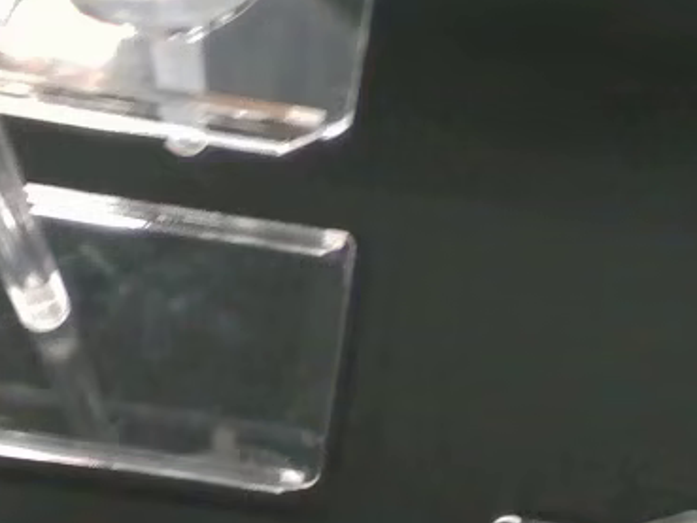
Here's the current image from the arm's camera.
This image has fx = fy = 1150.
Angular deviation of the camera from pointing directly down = 29 deg
